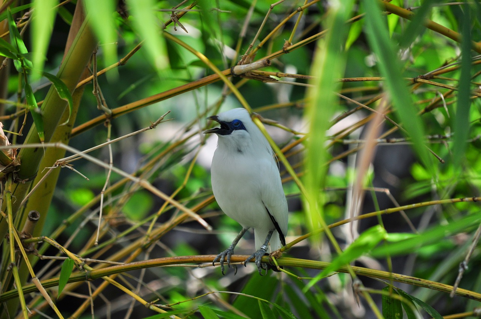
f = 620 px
> What's the minimum gripper opening that fits around the white bird?
a. 88 mm
b. 46 mm
a. 88 mm
> Which one is farther, camera-wise: the green leaf @ 463,93 or the white bird?
a. the green leaf
b. the white bird
b. the white bird
